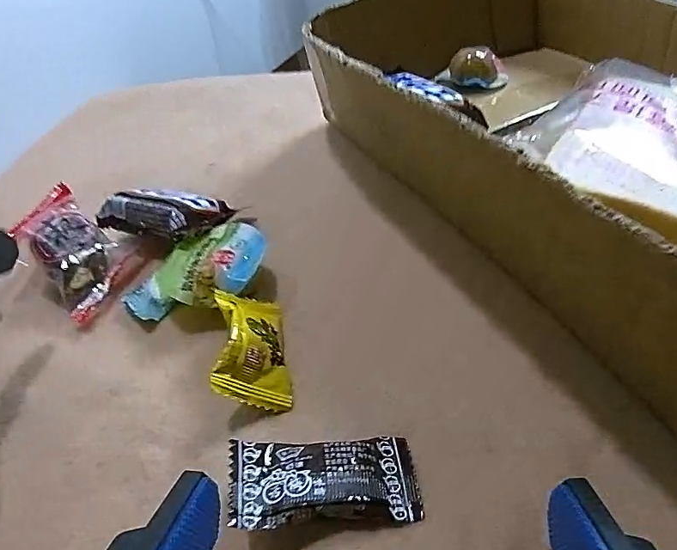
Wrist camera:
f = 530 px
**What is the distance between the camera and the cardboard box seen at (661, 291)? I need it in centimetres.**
around 10.3 cm

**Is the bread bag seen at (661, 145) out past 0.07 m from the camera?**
yep

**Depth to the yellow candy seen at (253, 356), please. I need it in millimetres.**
around 164 mm

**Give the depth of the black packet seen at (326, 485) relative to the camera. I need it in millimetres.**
around 130 mm

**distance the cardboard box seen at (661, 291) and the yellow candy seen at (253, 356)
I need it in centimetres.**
around 11.8 cm

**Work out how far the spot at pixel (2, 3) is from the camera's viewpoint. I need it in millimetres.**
around 358 mm

